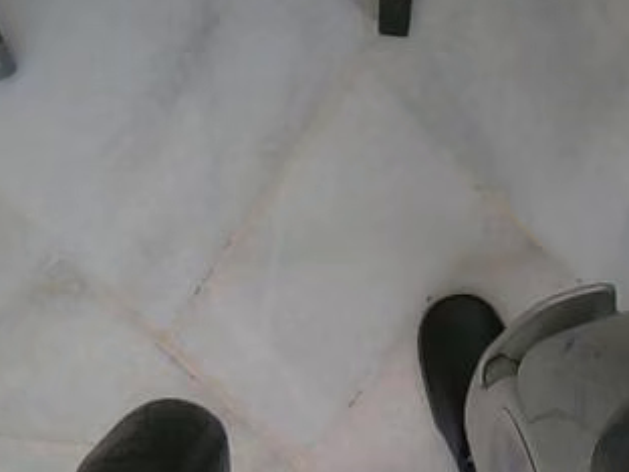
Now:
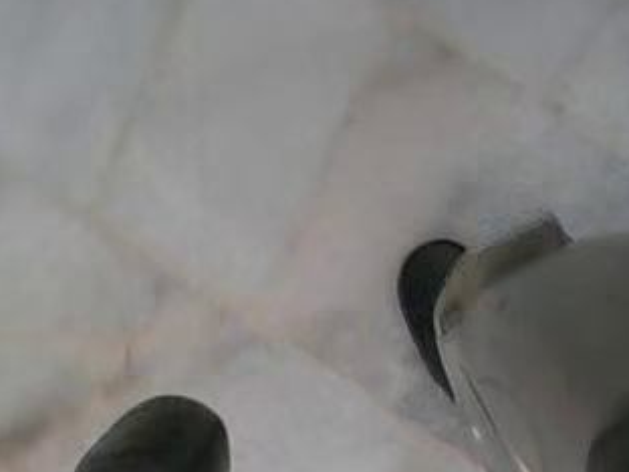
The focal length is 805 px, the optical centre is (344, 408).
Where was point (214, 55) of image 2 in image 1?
[309, 213]
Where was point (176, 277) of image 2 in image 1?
[236, 413]
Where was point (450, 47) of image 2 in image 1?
[538, 244]
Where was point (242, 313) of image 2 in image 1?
[294, 458]
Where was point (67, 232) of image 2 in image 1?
[139, 354]
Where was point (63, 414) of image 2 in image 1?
out of view
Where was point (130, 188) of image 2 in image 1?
[206, 323]
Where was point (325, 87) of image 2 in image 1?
[411, 262]
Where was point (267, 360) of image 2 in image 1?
out of view
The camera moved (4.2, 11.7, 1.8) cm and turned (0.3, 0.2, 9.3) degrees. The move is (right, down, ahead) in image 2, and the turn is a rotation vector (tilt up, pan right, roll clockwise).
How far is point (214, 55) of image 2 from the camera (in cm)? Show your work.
Match in image 1: (309, 213)
Lens distortion: small
With the camera's turn undone = (309, 213) rotated by (-0.3, -0.2, -9.3) degrees = (276, 226)
Shift in y = 226 - 55 = 171 px
Pixels from centre = 226 - 408 = -182 px
Depth = (focal length * move down - pixels from centre * move ahead) / shift = (805 * 11.7 - (-182) * 1.8) / 171 = (9418.5 - (-327.6)) / 171 = 9746.1 / 171 = 57.0 cm
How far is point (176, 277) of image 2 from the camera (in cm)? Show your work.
Match in image 1: (236, 413)
Lens distortion: small
With the camera's turn undone = (236, 413) rotated by (-0.3, -0.2, -9.3) degrees = (236, 435)
Shift in y = 435 - 277 = 158 px
Pixels from centre = 435 - 408 = 27 px
Depth = (focal length * move down - pixels from centre * move ahead) / shift = (805 * 11.7 - 27 * 1.8) / 158 = (9418.5 - 48.6) / 158 = 9369.9 / 158 = 59.3 cm
